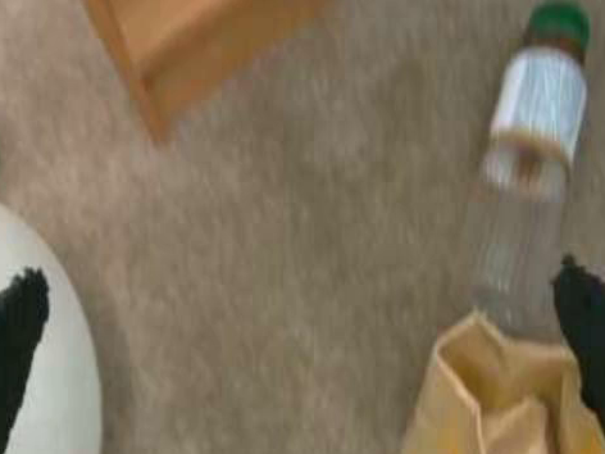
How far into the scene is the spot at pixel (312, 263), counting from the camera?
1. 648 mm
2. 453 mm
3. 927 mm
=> 2.
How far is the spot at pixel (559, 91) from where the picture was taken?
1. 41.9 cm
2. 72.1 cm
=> 1.
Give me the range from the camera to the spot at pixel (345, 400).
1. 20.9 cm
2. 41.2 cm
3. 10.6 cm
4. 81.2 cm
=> 2.
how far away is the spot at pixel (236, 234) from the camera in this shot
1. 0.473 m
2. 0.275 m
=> 1.
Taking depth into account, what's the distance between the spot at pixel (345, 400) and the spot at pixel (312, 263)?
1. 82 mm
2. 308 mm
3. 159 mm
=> 1.
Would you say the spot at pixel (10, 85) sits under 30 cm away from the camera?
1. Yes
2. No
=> 2.
